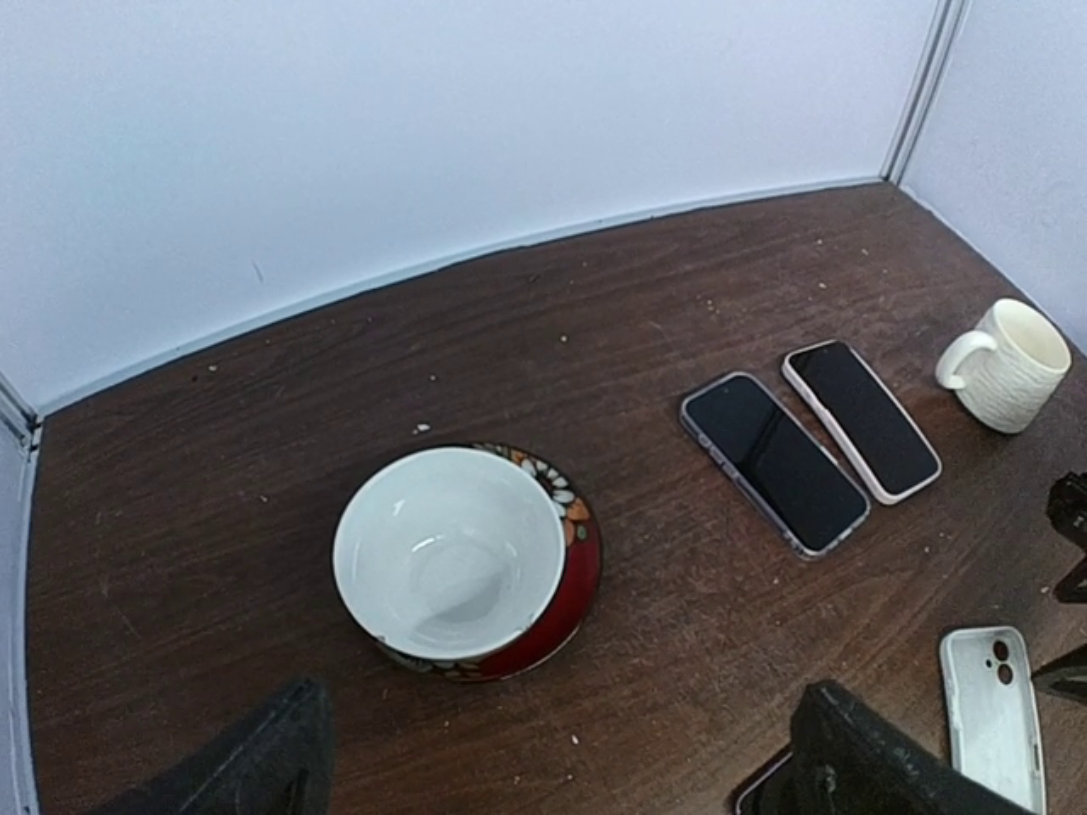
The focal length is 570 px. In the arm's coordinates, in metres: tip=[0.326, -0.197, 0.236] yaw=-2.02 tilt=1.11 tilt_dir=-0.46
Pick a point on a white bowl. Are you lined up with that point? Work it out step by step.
White bowl: pixel (450, 544)
Going straight down, the gripper lands at: (554, 787)
Gap right in the picture ≈ -0.062 m
Gap up in the picture ≈ 0.132 m
Picture right, in the arm's axes = (cos(yaw), sin(yaw)) = (cos(-2.02), sin(-2.02)) = (-0.434, -0.901)
Picture up, in the arm's axes = (-sin(yaw), cos(yaw)) = (0.901, -0.434)
Move = gap right · picture right + gap up · picture up = -0.062 · (-0.434, -0.901) + 0.132 · (0.901, -0.434) = (0.146, -0.001) m
Goal = tip + move = (0.326, -0.197) + (0.146, -0.001) = (0.472, -0.198) m
Length of the move = √(0.146² + (-0.001)²) = 0.146 m
Lined up (within 0.02 m)? 0.146 ≥ 0.02, so no
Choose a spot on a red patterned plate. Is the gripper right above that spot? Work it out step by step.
Red patterned plate: pixel (583, 576)
Going straight down, the gripper lands at: (554, 787)
Gap right in the picture ≈ 0.016 m
Gap up in the picture ≈ 0.117 m
Picture right, in the arm's axes = (cos(yaw), sin(yaw)) = (cos(-2.02), sin(-2.02)) = (-0.434, -0.901)
Picture up, in the arm's axes = (-sin(yaw), cos(yaw)) = (0.901, -0.434)
Move = gap right · picture right + gap up · picture up = 0.016 · (-0.434, -0.901) + 0.117 · (0.901, -0.434) = (0.098, -0.065) m
Goal = tip + move = (0.326, -0.197) + (0.098, -0.065) = (0.424, -0.262) m
Length of the move = √(0.098² + (-0.065)²) = 0.118 m
Lined up (within 0.02 m)? 0.118 ≥ 0.02, so no
